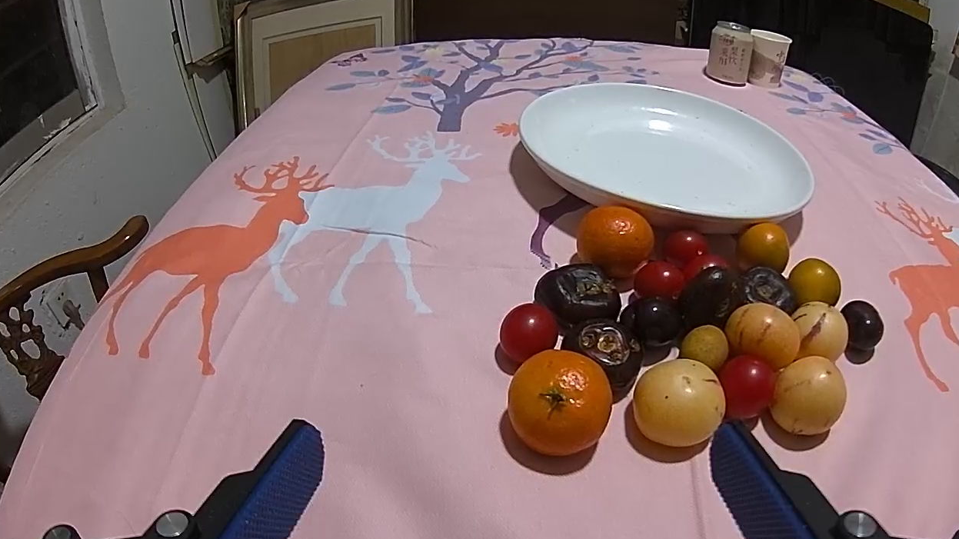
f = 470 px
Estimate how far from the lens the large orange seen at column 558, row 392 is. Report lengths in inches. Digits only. 7.3
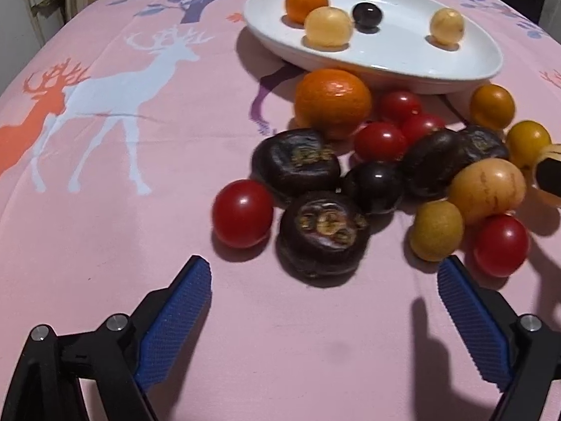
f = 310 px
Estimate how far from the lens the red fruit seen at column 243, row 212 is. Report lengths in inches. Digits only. 5.0
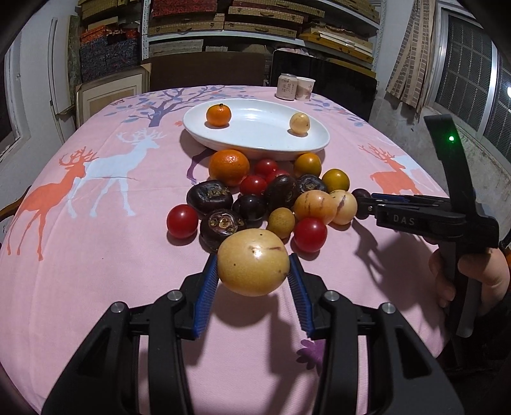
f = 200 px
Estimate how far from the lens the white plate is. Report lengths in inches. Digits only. 13.9
